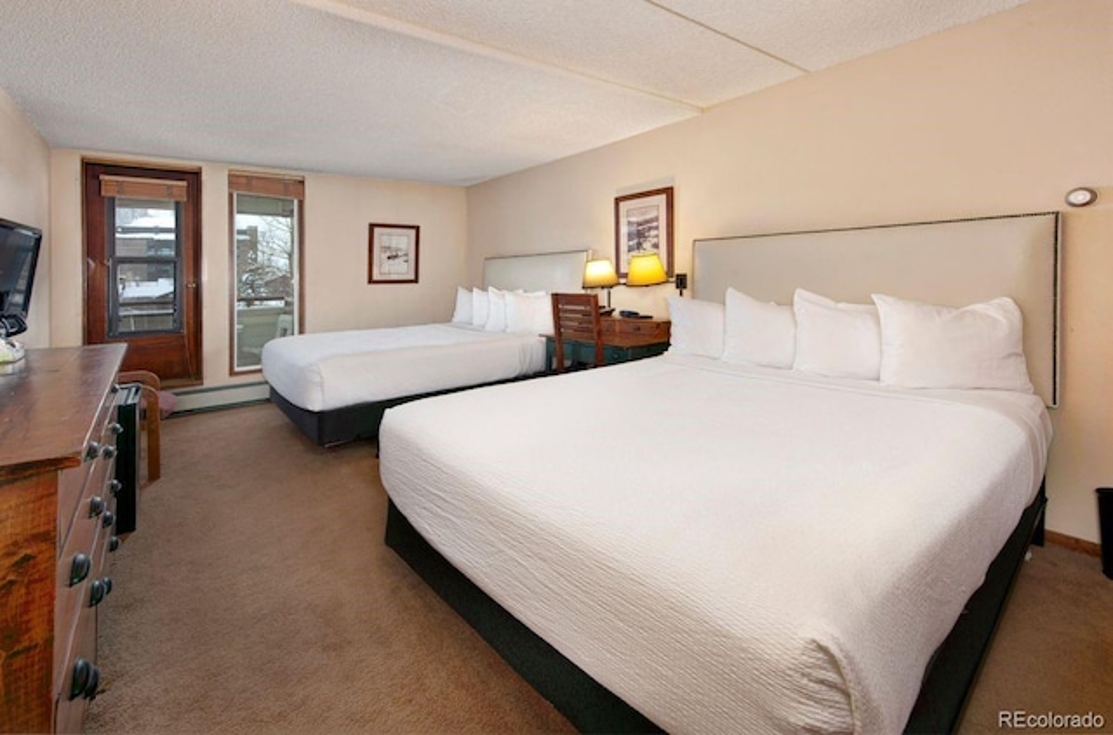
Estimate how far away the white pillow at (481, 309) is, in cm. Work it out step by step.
Edge pixels: (480, 289), (480, 327)
Physical size ≈ 39.1 cm
Size in the image = 327 − 289 = 38 px
Focal length ≈ 540 px
Distance = focal length × physical size ÷ size in the image = 540 × 39.1 ÷ 38 = 555.6 cm
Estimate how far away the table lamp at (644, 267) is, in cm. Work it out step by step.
Edge pixels: (626, 276), (667, 276)
Physical size ≈ 31.5 cm
Size in the image = 667 − 626 = 41 px
Distance = focal length × physical size ÷ size in the image = 540 × 31.5 ÷ 41 = 414.9 cm
